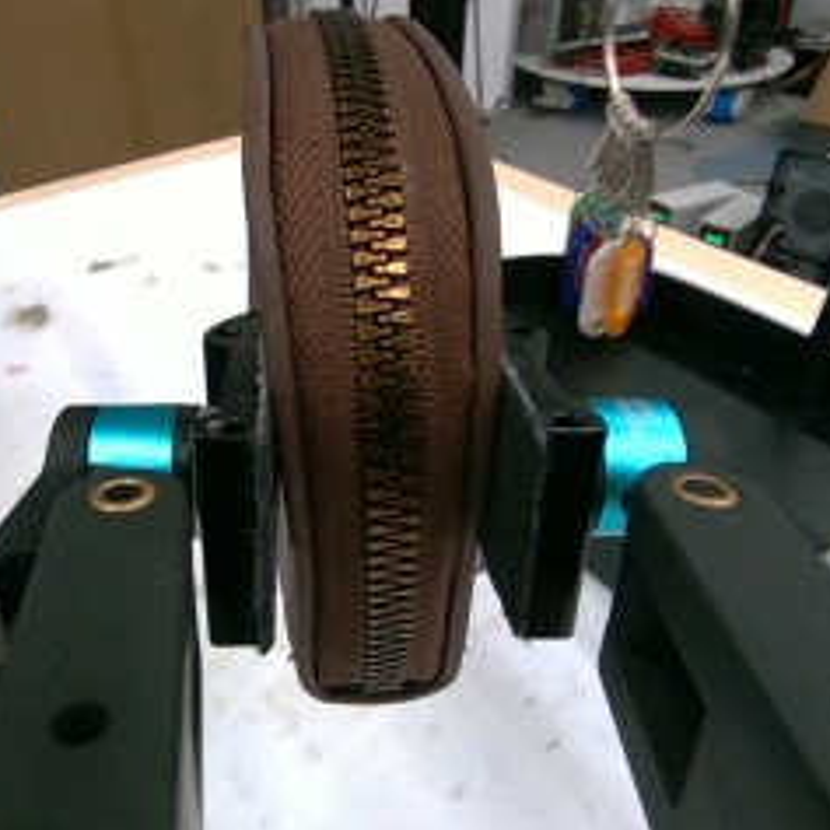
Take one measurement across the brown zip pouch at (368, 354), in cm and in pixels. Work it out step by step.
Actual span ≈ 2.8 cm
Edges: (268, 362), (499, 345)
Span in the image = √((499 − 268)² + (362 − 345)²) = 232 px
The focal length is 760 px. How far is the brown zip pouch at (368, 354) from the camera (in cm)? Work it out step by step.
Distance = focal length × actual span / span in the image = 760 × 2.8 / 232 = 9.2 cm
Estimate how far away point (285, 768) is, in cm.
22.2
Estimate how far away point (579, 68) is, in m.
2.75
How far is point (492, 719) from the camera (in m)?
0.23
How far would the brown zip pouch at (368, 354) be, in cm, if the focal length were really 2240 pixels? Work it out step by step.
Distance = focal length × actual span / span in the image = 2240 × 2.8 / 232 = 27.0 cm
